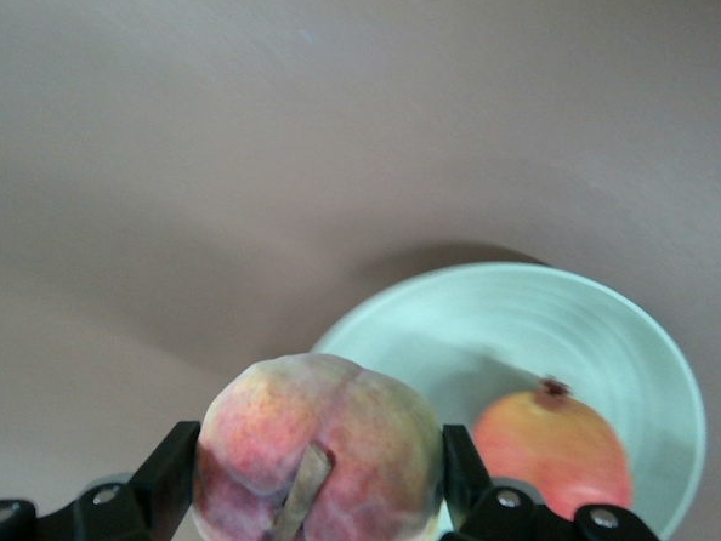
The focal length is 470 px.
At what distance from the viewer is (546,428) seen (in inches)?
8.77

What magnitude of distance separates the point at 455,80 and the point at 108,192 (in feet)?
0.623

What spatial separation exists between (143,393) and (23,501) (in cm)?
18.3

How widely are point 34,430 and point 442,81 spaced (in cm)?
31.6

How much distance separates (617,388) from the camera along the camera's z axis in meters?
0.261

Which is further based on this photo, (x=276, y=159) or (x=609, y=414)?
(x=609, y=414)

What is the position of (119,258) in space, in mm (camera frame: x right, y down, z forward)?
(-134, -6, 259)

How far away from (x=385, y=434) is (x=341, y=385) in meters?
0.020

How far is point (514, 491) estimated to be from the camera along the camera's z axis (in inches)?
4.31

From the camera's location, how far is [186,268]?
10.19 inches

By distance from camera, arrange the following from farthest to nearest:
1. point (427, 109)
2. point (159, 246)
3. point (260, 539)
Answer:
1. point (159, 246)
2. point (427, 109)
3. point (260, 539)

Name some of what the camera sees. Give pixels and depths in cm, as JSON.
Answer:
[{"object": "pomegranate-like fruit", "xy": [551, 446], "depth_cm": 21.6}, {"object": "plate", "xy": [608, 328], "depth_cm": 24.8}]

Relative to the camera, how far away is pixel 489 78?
0.754 ft

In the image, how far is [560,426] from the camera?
0.222 metres

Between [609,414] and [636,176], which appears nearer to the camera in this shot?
[636,176]

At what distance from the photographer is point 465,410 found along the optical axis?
0.886 ft

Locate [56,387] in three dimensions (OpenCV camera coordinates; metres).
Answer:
(-0.184, 0.071, 0.281)

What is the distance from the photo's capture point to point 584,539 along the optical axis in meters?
0.097
